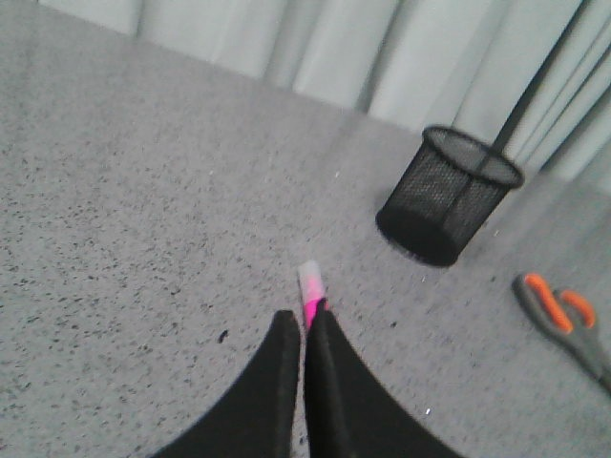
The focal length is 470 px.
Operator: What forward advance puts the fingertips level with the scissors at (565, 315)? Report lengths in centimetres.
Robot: 24.5 centimetres
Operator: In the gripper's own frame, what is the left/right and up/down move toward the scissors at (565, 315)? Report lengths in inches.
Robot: Right: 8.8 inches and down: 6.0 inches
